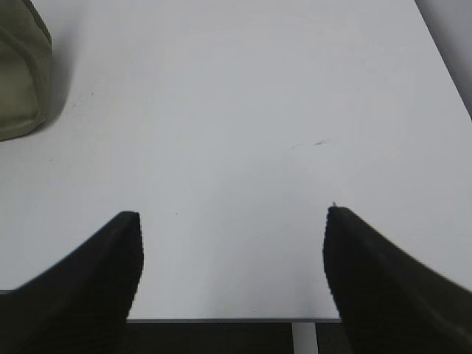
To reach the bag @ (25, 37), the hand has to go left.
Depth-wise, along the approach, the bag lies in front of the fingers by 0.270 m.
